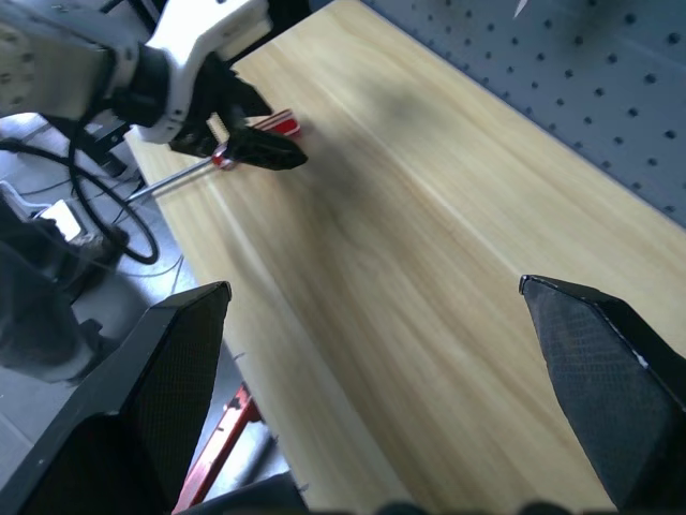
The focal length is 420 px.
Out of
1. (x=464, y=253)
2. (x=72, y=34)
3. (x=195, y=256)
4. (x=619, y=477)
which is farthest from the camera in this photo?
(x=195, y=256)

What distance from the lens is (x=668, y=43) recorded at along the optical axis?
0.206 meters

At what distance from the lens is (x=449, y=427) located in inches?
9.77

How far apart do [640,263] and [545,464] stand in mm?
139

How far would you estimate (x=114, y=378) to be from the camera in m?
0.065

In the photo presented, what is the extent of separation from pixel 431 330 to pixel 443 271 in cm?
4.3

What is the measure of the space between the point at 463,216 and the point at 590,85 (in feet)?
0.368

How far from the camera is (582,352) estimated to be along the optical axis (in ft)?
0.258

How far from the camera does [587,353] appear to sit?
7.7 centimetres

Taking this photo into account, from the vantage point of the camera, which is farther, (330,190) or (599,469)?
(330,190)

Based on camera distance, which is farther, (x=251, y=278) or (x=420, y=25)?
(x=420, y=25)

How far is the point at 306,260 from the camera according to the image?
321 mm

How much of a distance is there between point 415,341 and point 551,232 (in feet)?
0.395

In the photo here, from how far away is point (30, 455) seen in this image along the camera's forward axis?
0.054 m

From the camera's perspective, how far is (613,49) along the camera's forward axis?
232mm

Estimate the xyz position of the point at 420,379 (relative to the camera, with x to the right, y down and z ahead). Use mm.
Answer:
(52, 76, 264)

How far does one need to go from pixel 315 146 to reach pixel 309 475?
0.849 ft

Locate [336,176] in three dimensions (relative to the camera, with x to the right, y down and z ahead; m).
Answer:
(-0.001, -0.068, 0.351)

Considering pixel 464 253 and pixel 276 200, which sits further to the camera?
pixel 276 200

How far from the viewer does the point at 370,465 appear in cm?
24.8

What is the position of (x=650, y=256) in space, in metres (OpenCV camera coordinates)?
(0.199, -0.001, 0.265)

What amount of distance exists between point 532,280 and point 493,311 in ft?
0.591

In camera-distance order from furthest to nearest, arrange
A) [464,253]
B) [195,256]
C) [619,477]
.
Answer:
[195,256] > [464,253] > [619,477]
